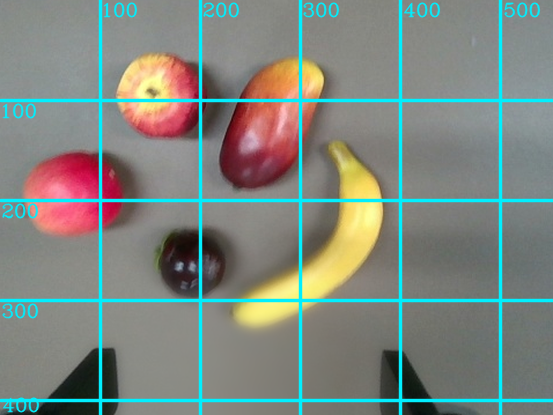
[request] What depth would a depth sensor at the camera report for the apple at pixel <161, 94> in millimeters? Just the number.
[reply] 353
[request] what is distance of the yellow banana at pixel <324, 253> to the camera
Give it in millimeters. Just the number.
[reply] 397
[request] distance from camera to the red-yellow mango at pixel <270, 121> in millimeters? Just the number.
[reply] 358
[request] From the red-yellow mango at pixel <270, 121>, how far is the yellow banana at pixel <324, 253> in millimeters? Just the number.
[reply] 125
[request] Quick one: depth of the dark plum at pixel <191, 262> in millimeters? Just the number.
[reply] 388
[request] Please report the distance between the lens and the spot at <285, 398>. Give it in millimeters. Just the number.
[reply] 461
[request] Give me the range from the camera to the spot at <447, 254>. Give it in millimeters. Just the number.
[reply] 424
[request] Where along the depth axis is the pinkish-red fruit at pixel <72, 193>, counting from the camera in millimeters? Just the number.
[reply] 372
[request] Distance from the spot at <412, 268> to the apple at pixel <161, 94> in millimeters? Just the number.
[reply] 277
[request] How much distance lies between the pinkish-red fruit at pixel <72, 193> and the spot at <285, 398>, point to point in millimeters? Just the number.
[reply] 288
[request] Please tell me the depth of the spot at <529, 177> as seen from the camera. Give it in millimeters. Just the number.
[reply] 406
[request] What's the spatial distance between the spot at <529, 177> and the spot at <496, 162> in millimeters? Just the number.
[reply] 33
